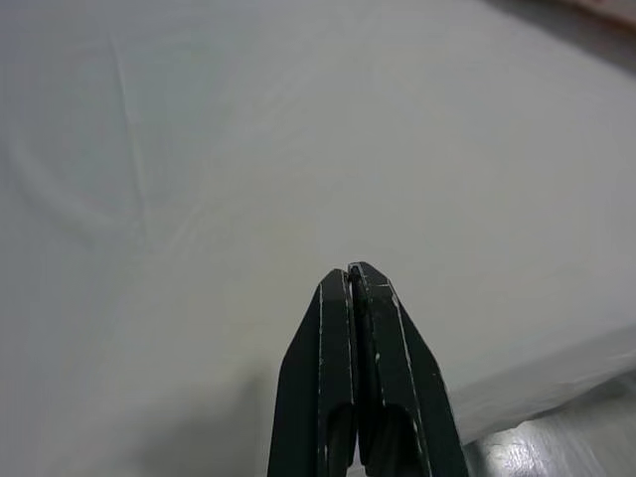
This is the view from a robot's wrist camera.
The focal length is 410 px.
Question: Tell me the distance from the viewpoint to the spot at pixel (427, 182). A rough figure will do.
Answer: 13 in

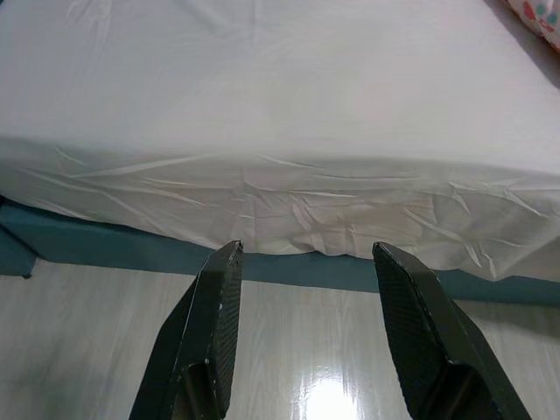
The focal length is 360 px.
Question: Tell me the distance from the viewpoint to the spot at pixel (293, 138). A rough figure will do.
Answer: 17 in

